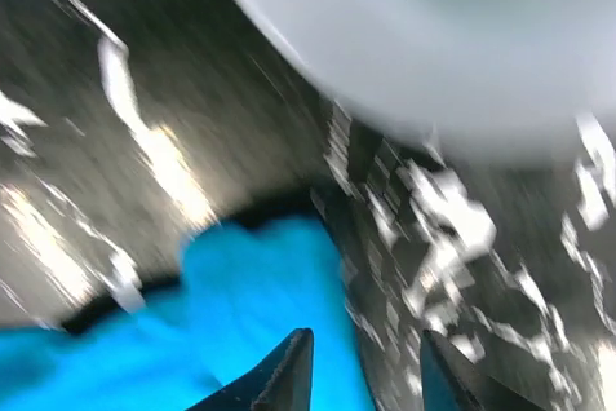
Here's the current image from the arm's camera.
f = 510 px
jaw tips to the teal cloth located at (109, 381) forward along the gripper's axis:
1.5 centimetres.
the teal cloth located at (109, 381) L-R distance from jaws:
Left by 10.1 centimetres.
